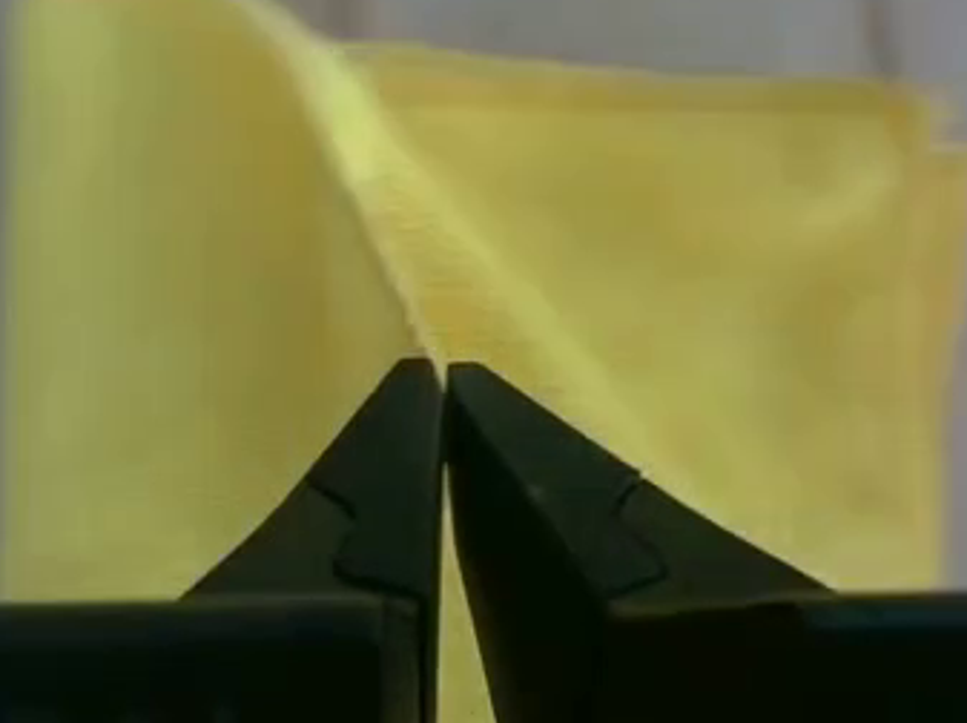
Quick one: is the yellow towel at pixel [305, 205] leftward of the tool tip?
yes
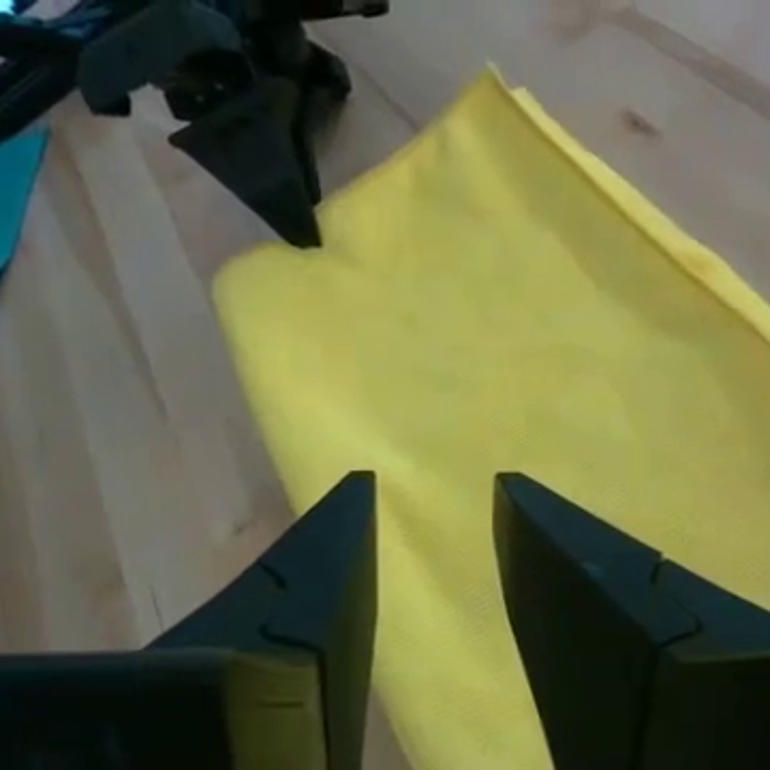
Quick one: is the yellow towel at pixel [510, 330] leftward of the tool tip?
no
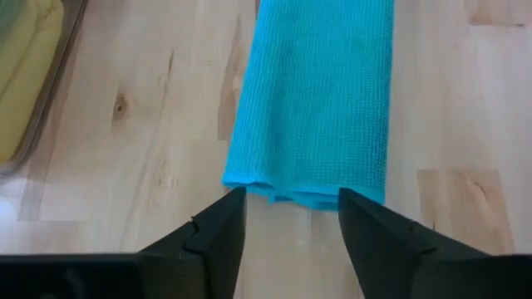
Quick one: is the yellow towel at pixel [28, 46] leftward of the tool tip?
yes
